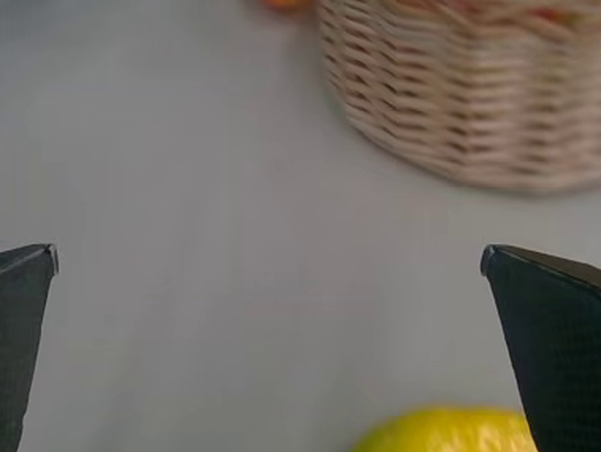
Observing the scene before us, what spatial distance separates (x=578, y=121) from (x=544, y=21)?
4.8cm

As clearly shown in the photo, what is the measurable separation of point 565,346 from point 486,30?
0.186m

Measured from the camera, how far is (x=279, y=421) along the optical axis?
0.763 ft

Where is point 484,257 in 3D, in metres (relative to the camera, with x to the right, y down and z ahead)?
(0.031, 0.005, 0.109)

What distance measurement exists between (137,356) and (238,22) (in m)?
0.241

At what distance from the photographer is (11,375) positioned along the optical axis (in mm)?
79

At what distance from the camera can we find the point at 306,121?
0.342m

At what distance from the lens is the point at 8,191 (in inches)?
13.01

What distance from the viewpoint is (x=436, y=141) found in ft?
0.957

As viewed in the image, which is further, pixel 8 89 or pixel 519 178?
pixel 8 89

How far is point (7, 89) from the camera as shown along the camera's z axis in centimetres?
39.0

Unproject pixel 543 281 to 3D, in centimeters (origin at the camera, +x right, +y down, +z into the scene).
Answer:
(3.3, 0.8, 8.9)

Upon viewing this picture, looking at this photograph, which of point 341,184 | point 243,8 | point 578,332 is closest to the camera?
point 578,332

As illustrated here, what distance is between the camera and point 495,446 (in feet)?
0.654

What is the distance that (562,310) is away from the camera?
0.275 feet

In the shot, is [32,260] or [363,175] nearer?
[32,260]

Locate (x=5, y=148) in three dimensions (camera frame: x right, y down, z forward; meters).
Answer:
(-0.174, -0.046, 0.355)

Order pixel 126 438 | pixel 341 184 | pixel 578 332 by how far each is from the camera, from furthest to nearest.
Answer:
1. pixel 341 184
2. pixel 126 438
3. pixel 578 332

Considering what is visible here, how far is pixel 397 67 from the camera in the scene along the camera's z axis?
275mm

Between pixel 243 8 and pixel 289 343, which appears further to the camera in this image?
pixel 243 8

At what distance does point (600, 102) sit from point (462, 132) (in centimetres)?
5.3

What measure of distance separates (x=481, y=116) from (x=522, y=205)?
49mm

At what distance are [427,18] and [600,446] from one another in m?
0.204
